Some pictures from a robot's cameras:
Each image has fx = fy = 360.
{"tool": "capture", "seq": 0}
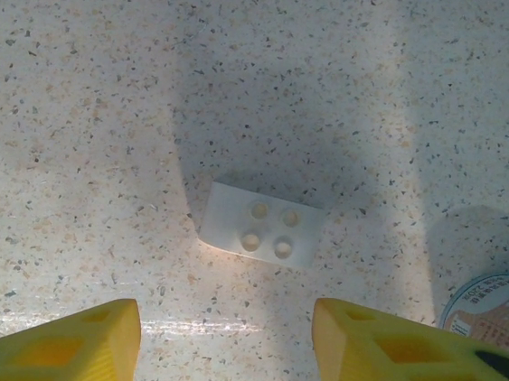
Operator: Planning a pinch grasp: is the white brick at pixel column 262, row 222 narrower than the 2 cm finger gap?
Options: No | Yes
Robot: No
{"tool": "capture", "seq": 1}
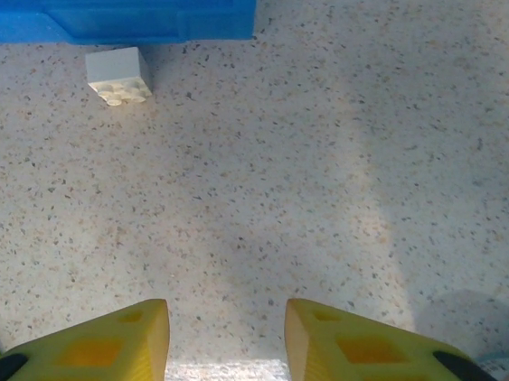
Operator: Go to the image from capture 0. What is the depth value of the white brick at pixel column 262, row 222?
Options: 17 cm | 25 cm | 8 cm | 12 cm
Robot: 17 cm
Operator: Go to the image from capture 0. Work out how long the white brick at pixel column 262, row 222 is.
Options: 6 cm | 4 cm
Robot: 6 cm
